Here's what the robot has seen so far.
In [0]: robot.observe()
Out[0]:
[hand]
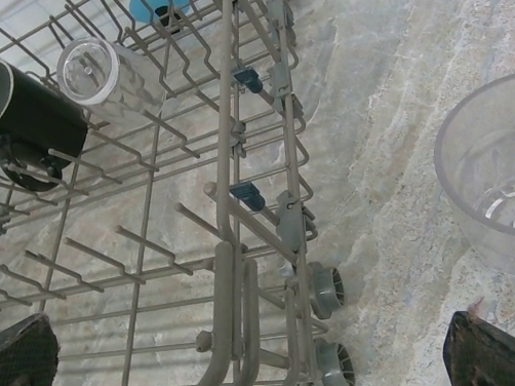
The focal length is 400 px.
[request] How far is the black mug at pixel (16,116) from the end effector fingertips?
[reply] 0.346 metres
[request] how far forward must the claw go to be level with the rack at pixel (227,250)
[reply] 0.041 metres
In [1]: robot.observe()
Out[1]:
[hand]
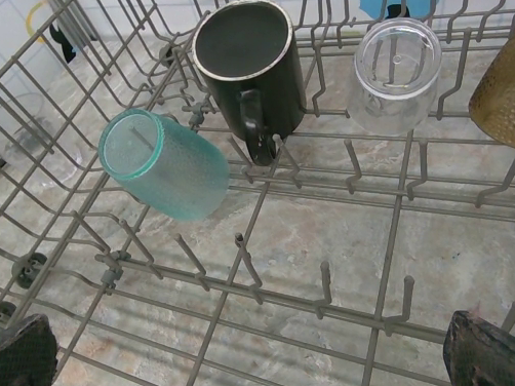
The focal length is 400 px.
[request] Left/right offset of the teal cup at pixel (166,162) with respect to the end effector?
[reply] Left by 0.058 metres
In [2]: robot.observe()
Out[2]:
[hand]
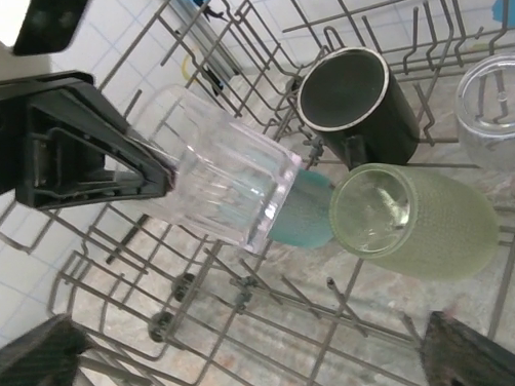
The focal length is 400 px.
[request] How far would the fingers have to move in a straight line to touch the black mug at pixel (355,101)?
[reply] 0.260 metres
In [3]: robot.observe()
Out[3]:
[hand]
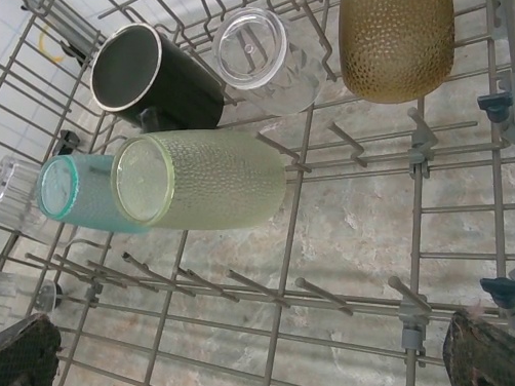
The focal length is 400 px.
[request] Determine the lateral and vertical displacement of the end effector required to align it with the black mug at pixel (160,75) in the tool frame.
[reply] Left by 0.069 metres, up by 0.014 metres
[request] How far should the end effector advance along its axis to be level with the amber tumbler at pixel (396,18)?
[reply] 0.168 metres
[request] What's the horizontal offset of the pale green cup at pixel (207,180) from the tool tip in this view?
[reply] Left by 0.026 metres
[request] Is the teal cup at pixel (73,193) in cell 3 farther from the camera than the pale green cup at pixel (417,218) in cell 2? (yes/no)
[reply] Yes
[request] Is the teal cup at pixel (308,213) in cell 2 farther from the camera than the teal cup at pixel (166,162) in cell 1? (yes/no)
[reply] Yes
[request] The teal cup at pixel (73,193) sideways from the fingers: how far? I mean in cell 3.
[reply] Left by 0.140 metres
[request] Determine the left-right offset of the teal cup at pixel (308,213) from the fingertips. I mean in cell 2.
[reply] Right by 0.056 metres
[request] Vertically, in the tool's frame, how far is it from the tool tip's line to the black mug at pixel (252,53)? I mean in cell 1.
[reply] Up by 0.032 metres
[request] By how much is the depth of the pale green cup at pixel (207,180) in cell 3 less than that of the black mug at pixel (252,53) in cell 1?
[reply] 0.046 metres
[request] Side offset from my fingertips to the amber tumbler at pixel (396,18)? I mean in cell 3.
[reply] Right by 0.081 metres
